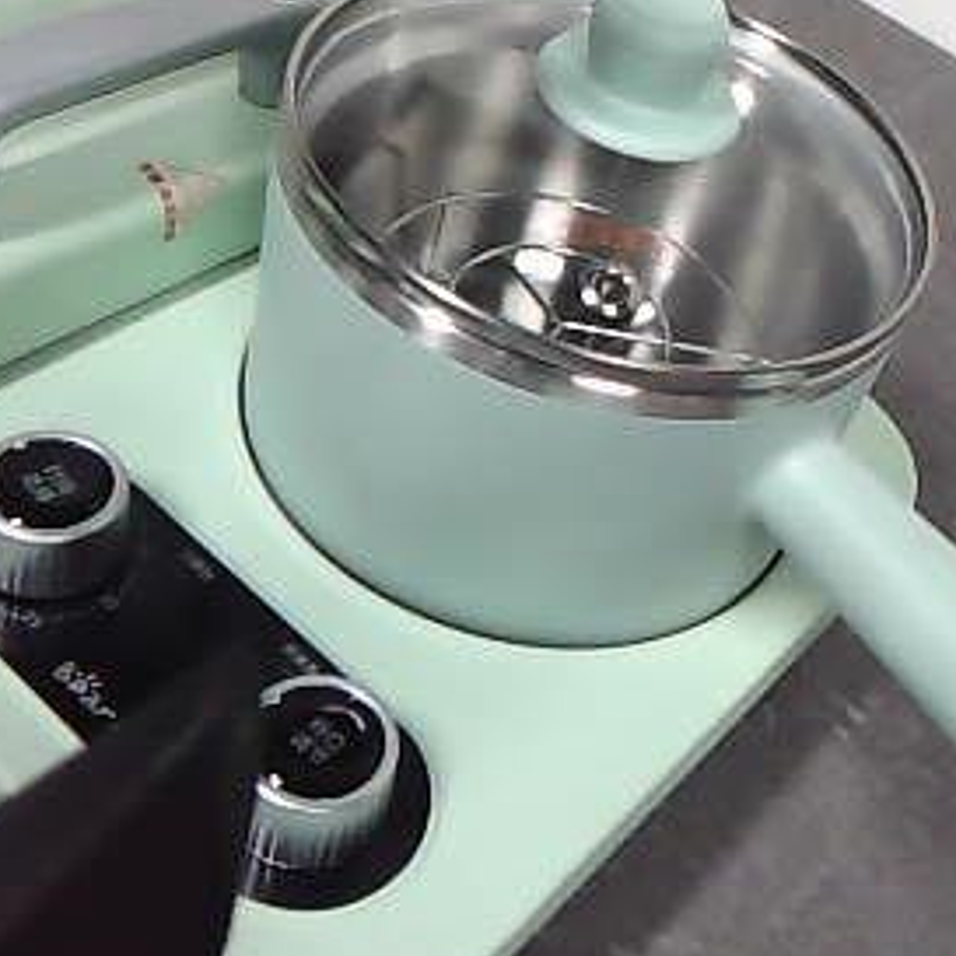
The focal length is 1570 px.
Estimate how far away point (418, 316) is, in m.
0.323
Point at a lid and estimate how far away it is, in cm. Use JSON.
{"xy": [583, 176], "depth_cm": 36.5}
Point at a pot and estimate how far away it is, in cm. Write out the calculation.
Position in the image: (709, 187)
Edges: (615, 643), (776, 33)
Size in the image = √((776 − 615)² + (643 − 33)²) = 631 px
Real size ≈ 16.3 cm
Distance from the camera = focal length × real size ÷ size in the image = 1570 × 16.3 ÷ 631 = 40.6 cm
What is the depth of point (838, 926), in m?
0.404
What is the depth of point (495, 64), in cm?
40.9
